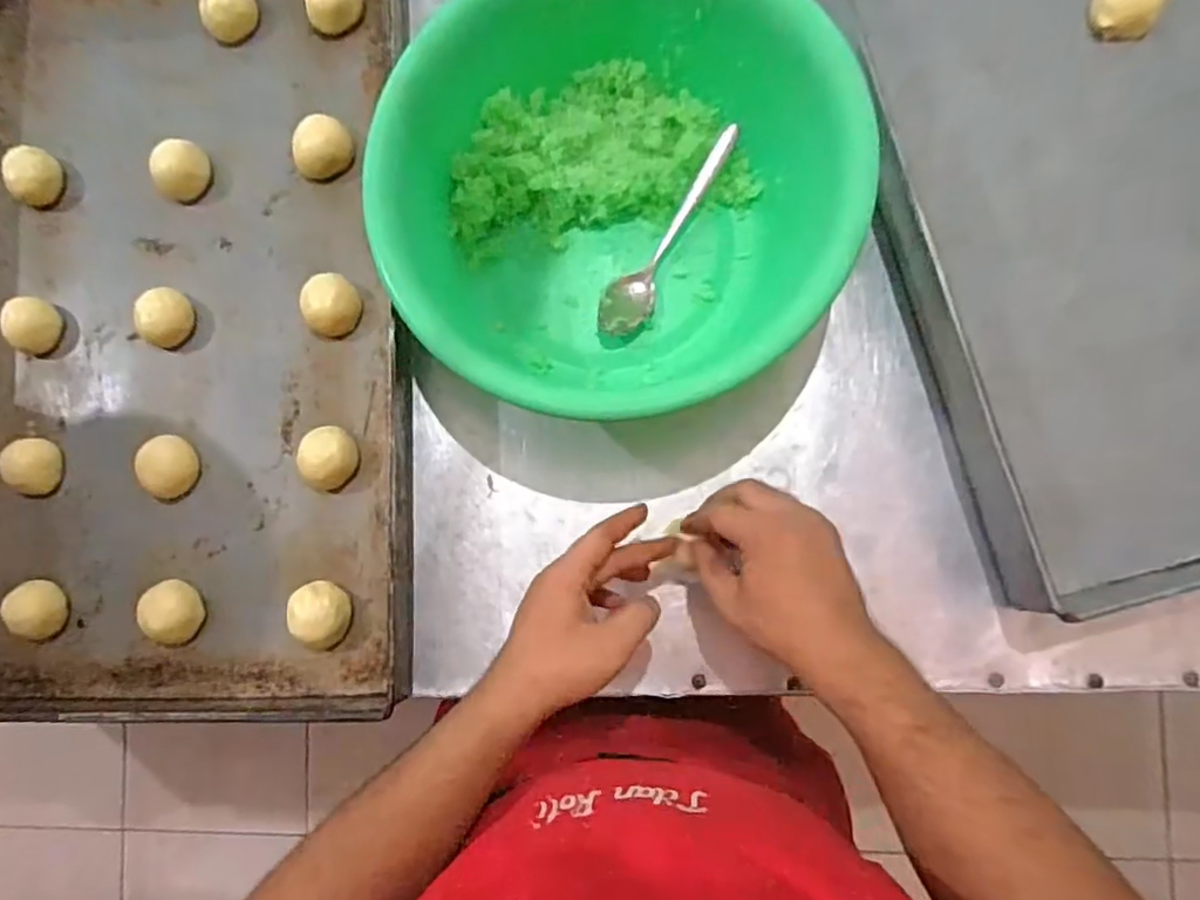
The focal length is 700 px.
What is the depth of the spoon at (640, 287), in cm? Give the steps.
Opposite edges: (724, 129), (616, 342)
Actual size parallel to the image plane ≈ 18.4 cm
Apparent size = √((724 - 616)² + (342 - 129)²) = 239 px
Depth = focal length × actual size / apparent size = 700 × 18.4 / 239 = 53.9 cm
